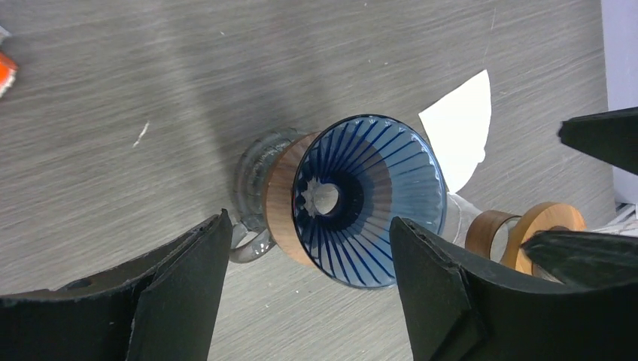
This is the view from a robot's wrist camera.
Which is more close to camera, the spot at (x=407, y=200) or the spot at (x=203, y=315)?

The spot at (x=203, y=315)

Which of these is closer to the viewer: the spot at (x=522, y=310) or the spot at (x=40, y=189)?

The spot at (x=522, y=310)

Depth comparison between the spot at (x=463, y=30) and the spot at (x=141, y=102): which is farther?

The spot at (x=463, y=30)

